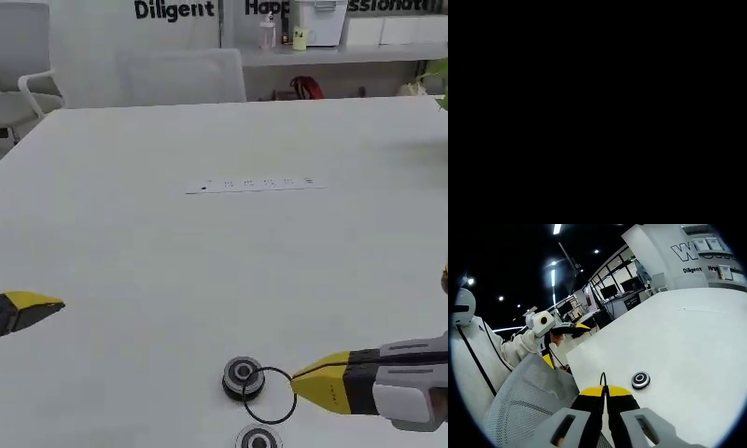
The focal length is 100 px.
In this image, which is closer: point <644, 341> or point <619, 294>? Point <644, 341>.
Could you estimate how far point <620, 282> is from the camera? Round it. Approximately 381 centimetres.
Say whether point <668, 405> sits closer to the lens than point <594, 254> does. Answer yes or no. Yes.
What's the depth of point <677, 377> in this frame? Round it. Approximately 16 centimetres.
